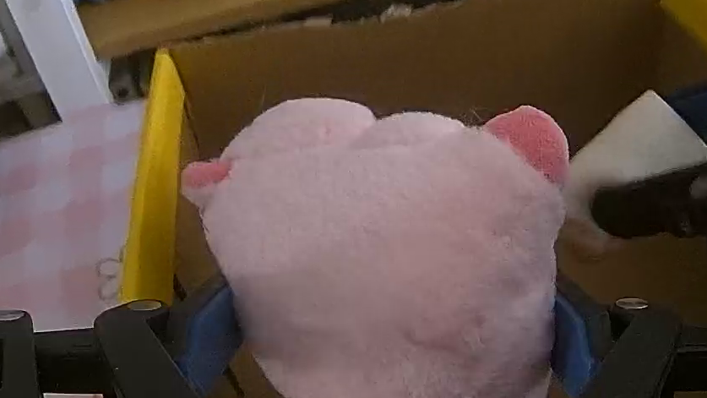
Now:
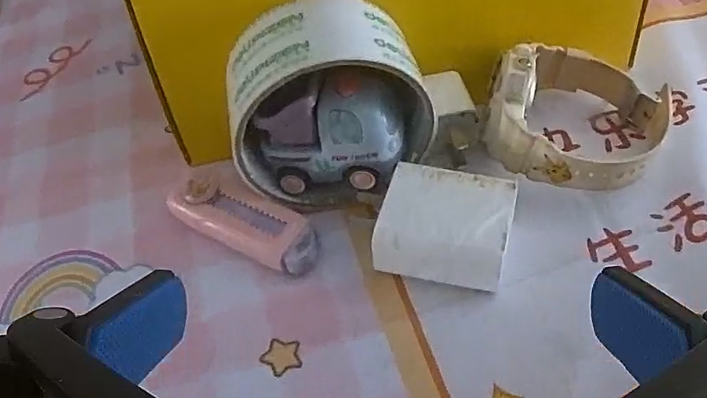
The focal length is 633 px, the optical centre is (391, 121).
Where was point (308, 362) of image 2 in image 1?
out of view
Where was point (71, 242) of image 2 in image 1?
out of view
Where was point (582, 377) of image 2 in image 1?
out of view
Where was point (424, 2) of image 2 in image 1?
out of view
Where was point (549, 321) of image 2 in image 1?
out of view
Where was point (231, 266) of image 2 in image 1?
out of view
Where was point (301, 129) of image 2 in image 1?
out of view
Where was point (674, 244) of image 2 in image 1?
out of view
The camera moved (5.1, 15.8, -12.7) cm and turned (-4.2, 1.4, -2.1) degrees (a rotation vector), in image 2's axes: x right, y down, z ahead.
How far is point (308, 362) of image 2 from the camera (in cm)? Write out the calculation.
Match in image 1: out of view, so can't triangulate
Depth: about 22.2 cm
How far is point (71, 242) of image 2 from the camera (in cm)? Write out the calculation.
Match in image 1: out of view, so can't triangulate
Depth: about 26.6 cm
